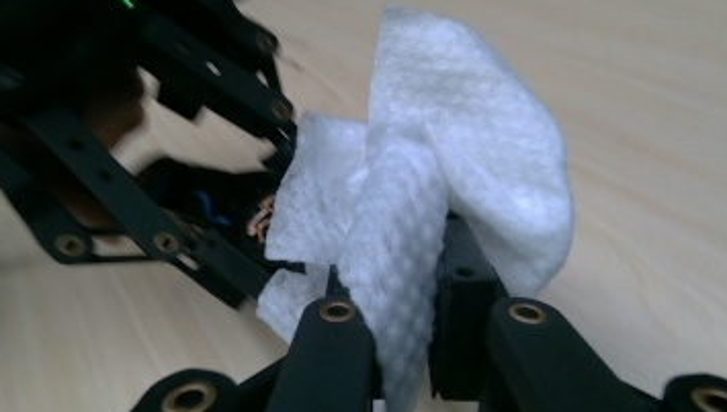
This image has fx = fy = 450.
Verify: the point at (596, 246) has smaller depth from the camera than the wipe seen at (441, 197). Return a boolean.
False
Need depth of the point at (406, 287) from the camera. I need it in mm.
79 mm
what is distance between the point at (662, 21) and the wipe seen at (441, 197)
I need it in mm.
279 mm
